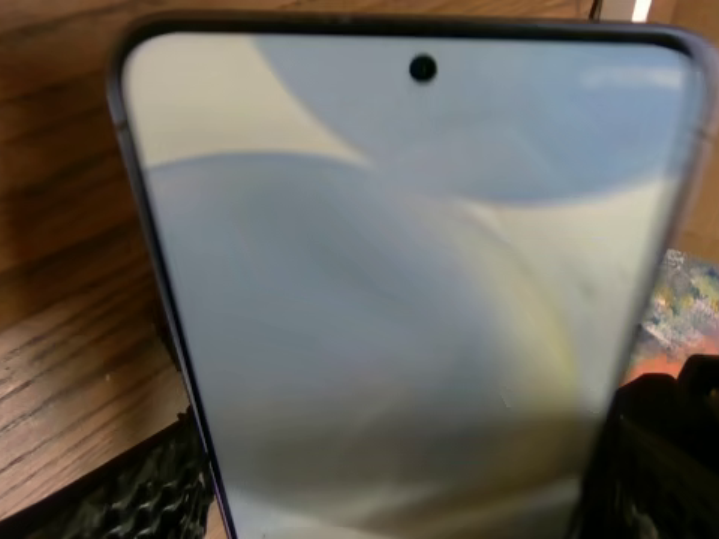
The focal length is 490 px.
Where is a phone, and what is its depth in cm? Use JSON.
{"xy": [412, 177], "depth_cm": 7.0}
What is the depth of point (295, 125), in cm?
6.7
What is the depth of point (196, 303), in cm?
7.8
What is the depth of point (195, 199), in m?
0.070
